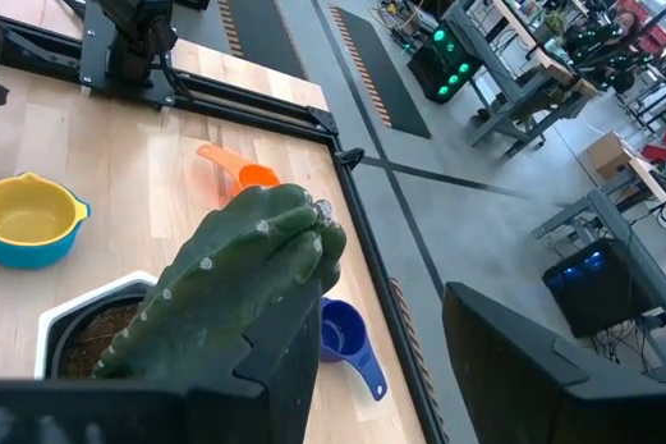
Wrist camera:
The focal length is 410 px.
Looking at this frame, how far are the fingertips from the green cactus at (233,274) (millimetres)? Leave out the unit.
81
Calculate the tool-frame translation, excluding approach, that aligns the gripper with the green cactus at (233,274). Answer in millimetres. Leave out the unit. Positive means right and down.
-55, 21
